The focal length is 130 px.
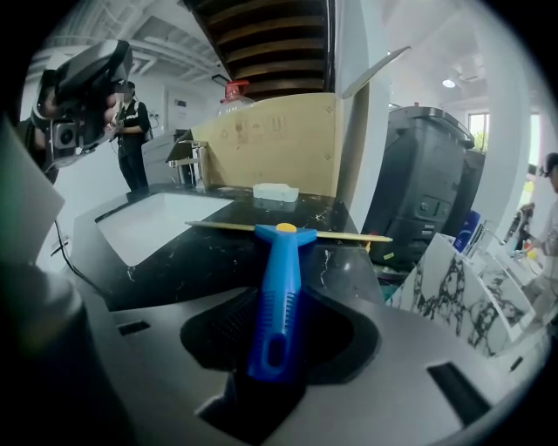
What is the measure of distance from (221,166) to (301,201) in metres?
0.333

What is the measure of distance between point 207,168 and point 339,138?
1.536 ft

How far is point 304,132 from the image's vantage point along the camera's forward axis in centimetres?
31.2

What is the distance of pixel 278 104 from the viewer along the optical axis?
0.282 meters

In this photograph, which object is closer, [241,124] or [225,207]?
[225,207]

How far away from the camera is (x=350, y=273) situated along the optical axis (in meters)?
0.141

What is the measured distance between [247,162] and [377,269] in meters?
0.932

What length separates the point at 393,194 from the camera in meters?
0.587

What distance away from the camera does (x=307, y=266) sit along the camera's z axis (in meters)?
0.151

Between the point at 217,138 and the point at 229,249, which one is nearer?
the point at 229,249

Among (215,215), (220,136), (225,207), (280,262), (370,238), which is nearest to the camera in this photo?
(280,262)

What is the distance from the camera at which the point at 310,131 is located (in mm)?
307

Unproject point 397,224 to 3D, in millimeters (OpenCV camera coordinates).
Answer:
(675, 11, 607)

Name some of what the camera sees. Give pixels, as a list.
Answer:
- squeegee (277, 280)

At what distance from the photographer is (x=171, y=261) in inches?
5.50

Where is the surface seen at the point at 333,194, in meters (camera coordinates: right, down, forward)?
(0.177, -0.091, 0.409)

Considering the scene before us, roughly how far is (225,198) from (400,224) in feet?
2.898

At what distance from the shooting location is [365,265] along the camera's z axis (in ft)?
0.500
